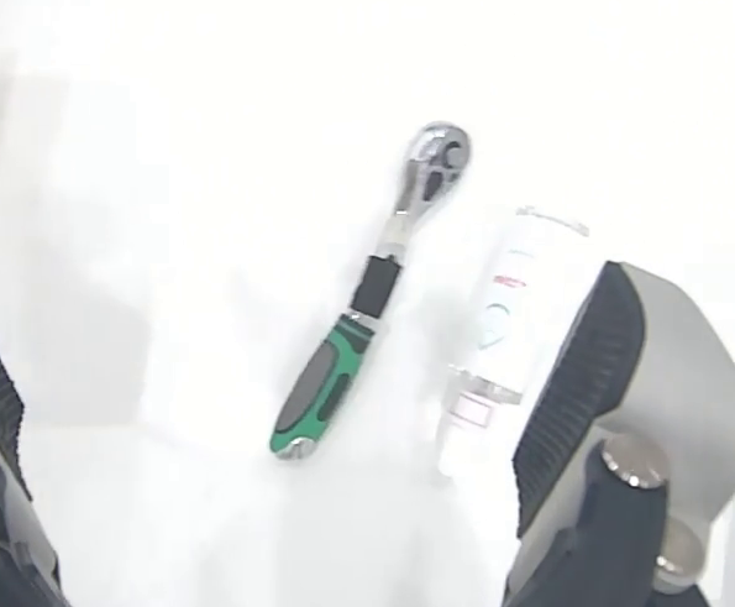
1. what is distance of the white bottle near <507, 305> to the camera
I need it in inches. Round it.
12in
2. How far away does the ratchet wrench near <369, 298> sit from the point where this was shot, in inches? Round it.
13in
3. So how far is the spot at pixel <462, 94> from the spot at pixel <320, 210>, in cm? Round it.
11cm
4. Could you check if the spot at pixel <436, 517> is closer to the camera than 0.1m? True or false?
false
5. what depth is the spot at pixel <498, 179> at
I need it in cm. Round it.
34cm
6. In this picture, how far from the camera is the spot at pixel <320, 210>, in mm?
346mm
